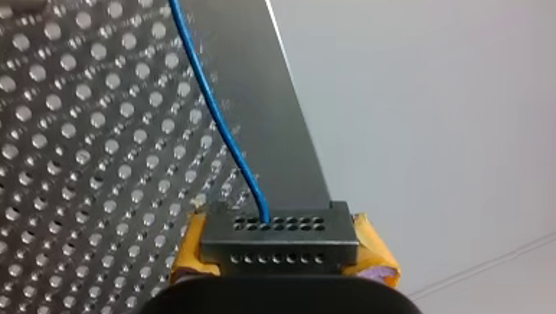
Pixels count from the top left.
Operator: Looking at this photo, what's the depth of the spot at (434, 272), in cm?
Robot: 38.5 cm
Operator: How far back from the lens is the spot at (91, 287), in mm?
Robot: 321 mm
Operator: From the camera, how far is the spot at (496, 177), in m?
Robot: 0.376 m
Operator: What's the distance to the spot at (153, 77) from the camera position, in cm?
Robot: 28.6 cm
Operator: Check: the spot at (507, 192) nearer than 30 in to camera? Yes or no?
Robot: Yes
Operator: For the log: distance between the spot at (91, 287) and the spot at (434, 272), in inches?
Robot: 11.2 in
